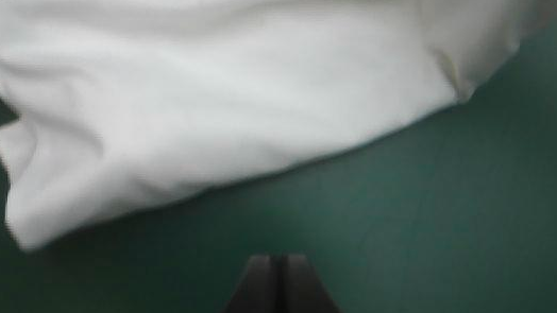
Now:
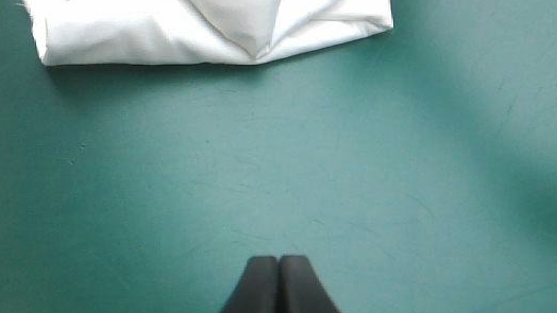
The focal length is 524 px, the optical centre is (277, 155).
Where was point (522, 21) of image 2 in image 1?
out of view
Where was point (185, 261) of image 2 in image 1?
out of view
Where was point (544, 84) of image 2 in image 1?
out of view
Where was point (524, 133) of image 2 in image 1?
out of view
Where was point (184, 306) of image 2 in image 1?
out of view
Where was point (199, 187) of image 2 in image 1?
out of view
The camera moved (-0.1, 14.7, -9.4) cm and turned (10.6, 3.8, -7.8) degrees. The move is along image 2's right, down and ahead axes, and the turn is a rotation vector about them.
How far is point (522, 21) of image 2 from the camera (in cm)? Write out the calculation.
In image 1: out of view, so can't triangulate
Depth by eye ≈ 44.1 cm
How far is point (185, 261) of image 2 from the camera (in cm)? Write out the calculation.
In image 1: out of view, so can't triangulate
Depth by eye ≈ 36.0 cm
